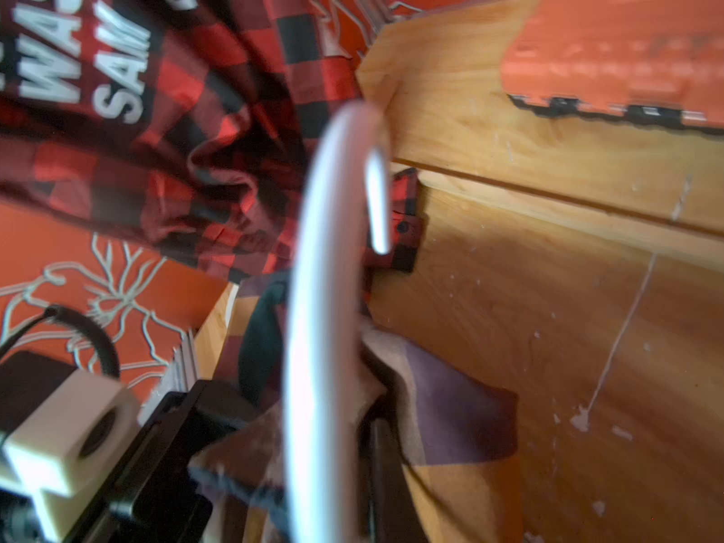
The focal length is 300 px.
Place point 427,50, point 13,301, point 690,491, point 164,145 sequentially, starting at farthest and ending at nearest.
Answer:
point 13,301 → point 427,50 → point 164,145 → point 690,491

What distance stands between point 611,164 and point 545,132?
6.9cm

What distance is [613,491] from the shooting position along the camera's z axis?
0.182 meters

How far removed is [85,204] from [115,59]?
12.8 centimetres

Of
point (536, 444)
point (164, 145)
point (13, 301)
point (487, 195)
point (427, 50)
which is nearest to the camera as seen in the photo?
point (536, 444)

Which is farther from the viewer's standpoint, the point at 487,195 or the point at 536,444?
the point at 487,195

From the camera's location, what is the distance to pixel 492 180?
310 mm

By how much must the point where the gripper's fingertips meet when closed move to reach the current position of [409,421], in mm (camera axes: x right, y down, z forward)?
(17, 6, 23)

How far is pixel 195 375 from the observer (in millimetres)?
580

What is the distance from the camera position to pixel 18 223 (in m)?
0.468

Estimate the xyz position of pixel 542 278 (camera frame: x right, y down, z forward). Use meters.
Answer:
(0.148, 0.005, 0.247)

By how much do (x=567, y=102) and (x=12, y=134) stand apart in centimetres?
47.2

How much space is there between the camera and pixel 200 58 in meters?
0.289

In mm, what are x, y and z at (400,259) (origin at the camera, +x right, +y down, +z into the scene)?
(43, -13, 340)

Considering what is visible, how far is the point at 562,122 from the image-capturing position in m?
0.280

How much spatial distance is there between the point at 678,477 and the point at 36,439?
11.75 inches

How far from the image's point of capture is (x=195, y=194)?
309 mm

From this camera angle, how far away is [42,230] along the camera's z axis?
484 millimetres

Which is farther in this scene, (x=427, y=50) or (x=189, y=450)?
(x=427, y=50)

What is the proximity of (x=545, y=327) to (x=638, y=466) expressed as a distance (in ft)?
0.291

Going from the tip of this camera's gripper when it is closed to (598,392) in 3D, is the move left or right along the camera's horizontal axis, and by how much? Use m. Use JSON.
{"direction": "right", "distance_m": 0.155}

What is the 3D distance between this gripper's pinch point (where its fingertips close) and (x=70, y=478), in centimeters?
11.8

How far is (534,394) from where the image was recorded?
224mm

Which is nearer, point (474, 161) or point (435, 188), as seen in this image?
point (474, 161)

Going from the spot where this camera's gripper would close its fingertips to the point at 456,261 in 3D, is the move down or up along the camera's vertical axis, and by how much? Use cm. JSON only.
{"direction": "up", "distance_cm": 5.9}

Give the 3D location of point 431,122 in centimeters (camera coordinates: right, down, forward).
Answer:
(9.2, -18.5, 40.0)

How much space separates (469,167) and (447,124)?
0.081 m
